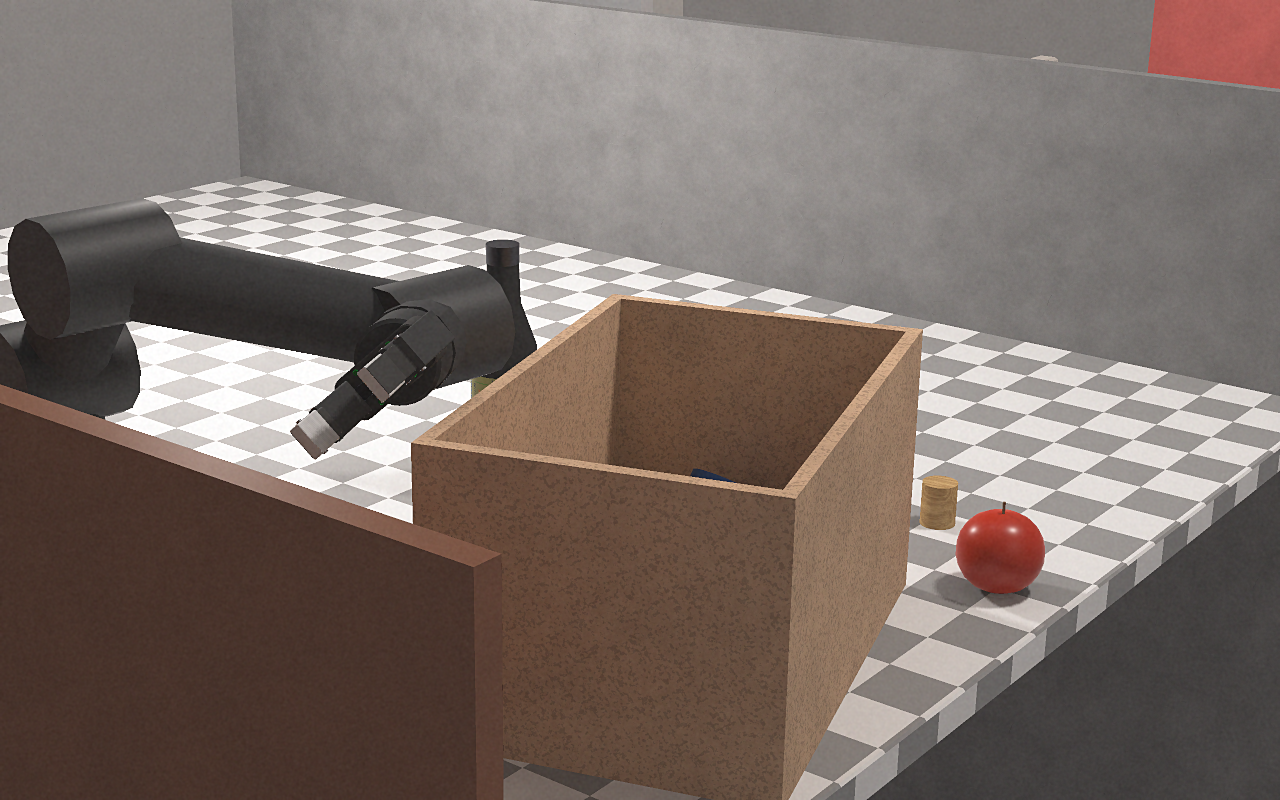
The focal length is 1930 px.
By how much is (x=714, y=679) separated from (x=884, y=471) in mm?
274

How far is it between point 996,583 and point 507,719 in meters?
0.46

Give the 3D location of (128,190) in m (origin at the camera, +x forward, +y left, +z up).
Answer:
(4.679, 1.237, 0.507)

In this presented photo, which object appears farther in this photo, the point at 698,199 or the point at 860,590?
the point at 698,199

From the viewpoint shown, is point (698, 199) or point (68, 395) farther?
point (698, 199)

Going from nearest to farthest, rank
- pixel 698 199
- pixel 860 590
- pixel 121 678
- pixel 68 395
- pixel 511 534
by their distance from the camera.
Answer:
pixel 121 678, pixel 511 534, pixel 860 590, pixel 68 395, pixel 698 199

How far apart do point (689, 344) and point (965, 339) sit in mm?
739

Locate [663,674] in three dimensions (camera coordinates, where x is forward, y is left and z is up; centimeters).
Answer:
(125.3, -1.5, -17.8)

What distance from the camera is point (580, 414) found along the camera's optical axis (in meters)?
1.53

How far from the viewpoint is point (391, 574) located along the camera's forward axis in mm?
943

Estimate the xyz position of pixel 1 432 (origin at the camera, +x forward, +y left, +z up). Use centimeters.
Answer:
(111.9, 36.9, -1.9)

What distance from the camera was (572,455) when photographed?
1526 millimetres

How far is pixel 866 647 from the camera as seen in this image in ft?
4.80

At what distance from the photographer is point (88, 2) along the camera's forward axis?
4.51 meters

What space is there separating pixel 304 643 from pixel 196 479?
4.14 inches

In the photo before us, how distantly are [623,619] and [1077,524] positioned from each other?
2.028 feet

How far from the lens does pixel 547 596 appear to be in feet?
4.15

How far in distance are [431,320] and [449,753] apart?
0.51m

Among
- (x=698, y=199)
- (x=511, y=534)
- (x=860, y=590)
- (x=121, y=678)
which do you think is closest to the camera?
(x=121, y=678)

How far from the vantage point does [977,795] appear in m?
2.44

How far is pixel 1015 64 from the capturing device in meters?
2.15

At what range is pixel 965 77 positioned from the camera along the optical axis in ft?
7.20

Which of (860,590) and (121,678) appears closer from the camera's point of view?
(121,678)
